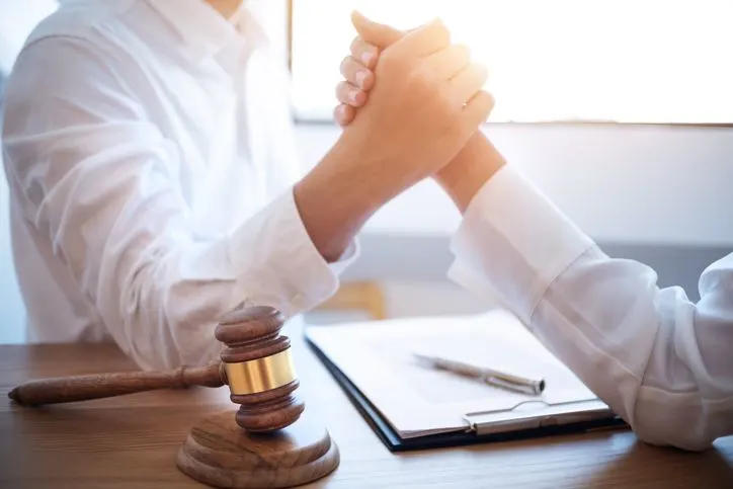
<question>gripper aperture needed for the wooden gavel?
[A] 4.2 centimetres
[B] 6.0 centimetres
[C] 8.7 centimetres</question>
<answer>C</answer>
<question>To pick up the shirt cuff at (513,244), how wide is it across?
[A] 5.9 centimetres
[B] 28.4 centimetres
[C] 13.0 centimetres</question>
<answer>C</answer>
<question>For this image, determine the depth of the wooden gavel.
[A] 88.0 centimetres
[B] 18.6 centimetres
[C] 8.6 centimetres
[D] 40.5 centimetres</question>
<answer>A</answer>
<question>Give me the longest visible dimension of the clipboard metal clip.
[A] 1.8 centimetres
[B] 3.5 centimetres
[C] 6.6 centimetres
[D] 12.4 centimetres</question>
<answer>D</answer>
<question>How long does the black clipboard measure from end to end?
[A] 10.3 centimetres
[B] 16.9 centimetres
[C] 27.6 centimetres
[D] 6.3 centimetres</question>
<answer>C</answer>
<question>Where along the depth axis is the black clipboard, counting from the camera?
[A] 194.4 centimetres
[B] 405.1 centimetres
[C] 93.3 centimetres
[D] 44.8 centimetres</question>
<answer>C</answer>
